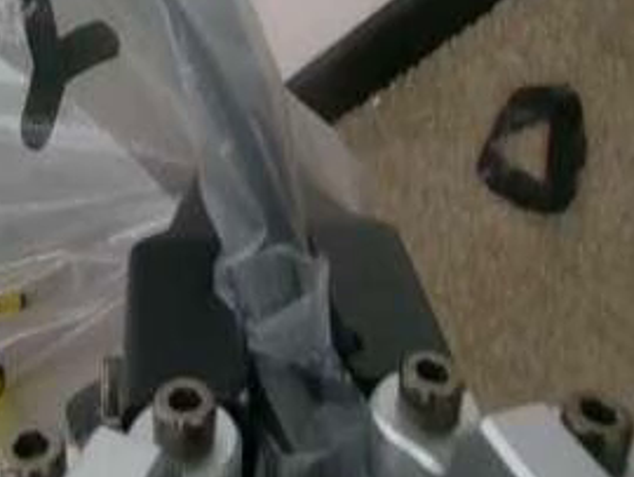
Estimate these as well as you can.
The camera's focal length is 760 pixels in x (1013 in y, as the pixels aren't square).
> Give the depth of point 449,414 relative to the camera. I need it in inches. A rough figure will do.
4 inches.
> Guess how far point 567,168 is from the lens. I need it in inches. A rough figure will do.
20 inches.
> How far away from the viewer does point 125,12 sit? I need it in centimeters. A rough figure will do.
12 centimeters.
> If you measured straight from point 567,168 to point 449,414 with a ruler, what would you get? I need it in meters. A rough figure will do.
0.43 meters.
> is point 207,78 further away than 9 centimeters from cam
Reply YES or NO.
YES.
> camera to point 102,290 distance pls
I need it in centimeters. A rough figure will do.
14 centimeters.
